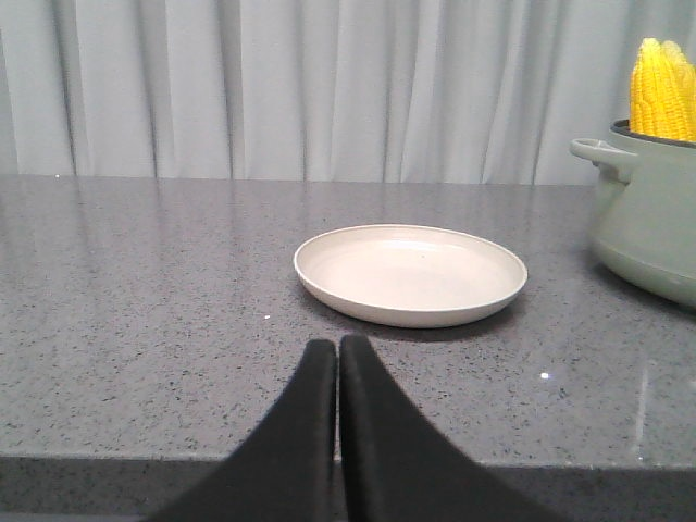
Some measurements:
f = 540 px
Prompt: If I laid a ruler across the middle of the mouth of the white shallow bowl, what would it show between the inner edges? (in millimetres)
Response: ~187 mm

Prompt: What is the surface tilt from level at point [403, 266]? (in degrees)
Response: ~4 degrees

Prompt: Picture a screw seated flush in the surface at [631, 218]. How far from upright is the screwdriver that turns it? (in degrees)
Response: ~87 degrees

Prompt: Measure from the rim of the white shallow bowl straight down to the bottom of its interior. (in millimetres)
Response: ~21 mm

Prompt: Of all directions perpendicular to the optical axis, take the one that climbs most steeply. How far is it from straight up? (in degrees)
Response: ~22 degrees

